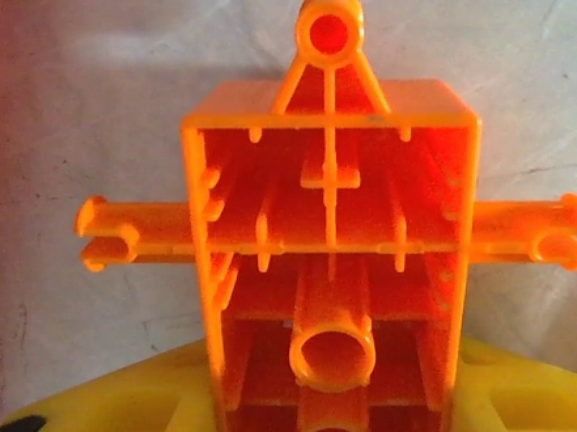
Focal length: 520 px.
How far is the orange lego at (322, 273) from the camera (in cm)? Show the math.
Physical size ≈ 4.7 cm
Opposite edges: (214, 394), (470, 111)
Size in the image = √((470 − 214)² + (394 − 111)²) = 382 px
Depth = focal length × physical size / size in the image = 520 × 4.7 / 382 = 6.4 cm
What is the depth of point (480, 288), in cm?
8.7
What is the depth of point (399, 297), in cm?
7.0
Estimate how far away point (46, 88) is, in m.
0.081
